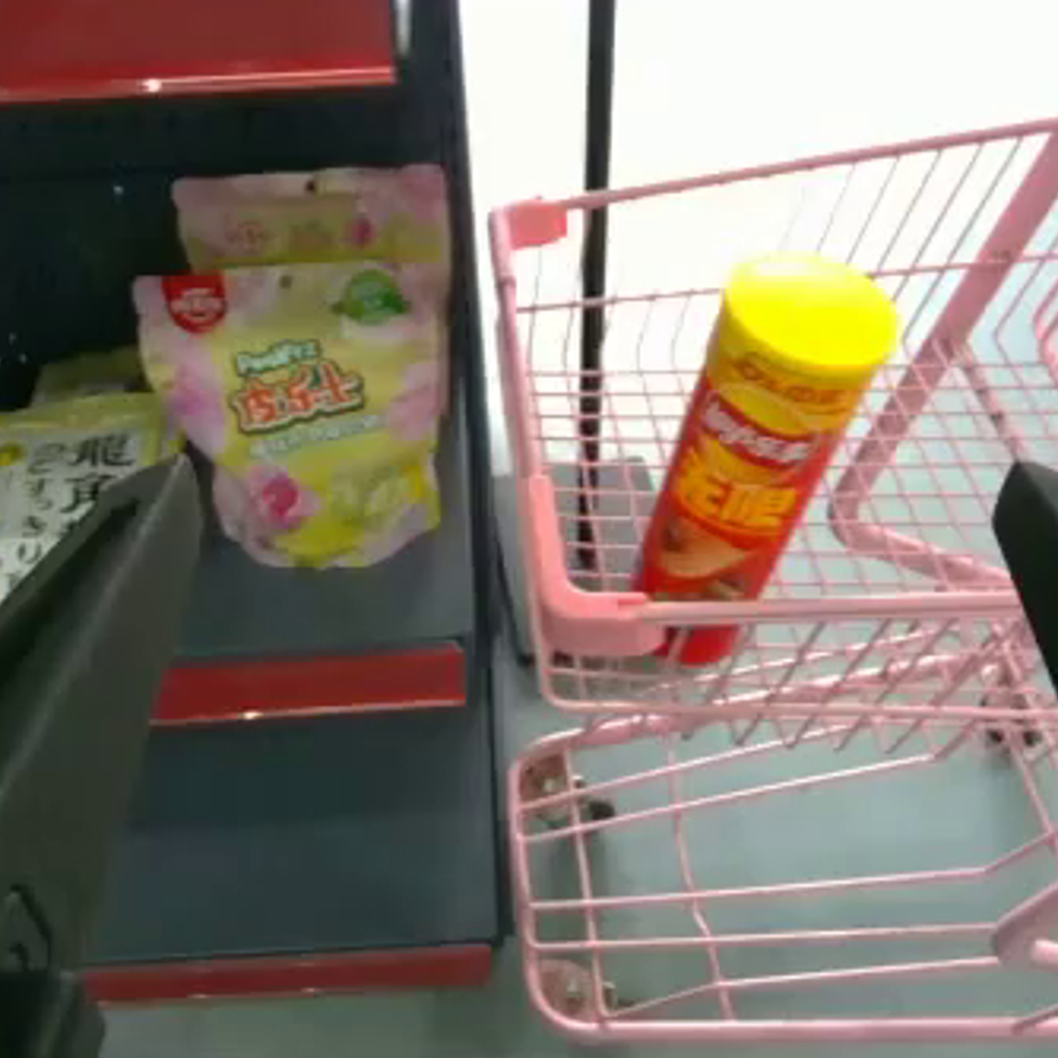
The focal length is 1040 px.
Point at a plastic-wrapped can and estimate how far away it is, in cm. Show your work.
Position in the image: (803, 343)
Endpoints: (689, 411), (827, 456)
Apparent size = √((827 − 689)² + (456 − 411)²) = 145 px
Actual size ≈ 5.8 cm
Distance = focal length × actual size ÷ apparent size = 1040 × 5.8 ÷ 145 = 41.6 cm
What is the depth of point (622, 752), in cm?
112.7
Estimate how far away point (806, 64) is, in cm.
234.2
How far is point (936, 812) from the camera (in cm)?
114.0
